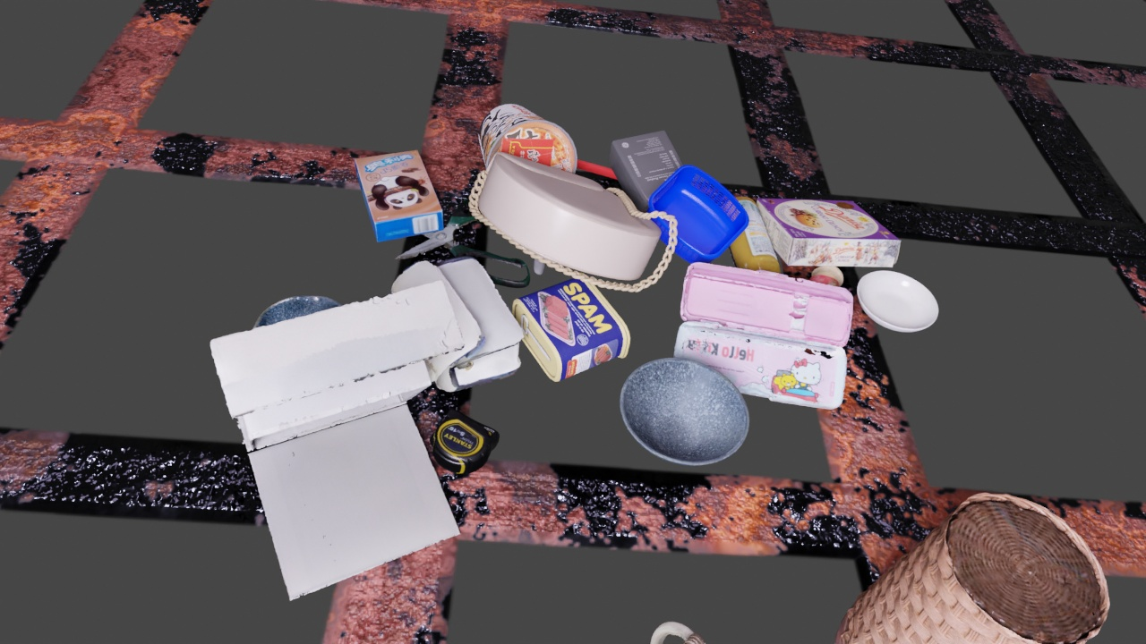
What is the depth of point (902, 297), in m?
1.044
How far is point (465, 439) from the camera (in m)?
0.821
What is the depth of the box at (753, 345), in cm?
96.5
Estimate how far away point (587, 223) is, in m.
0.936
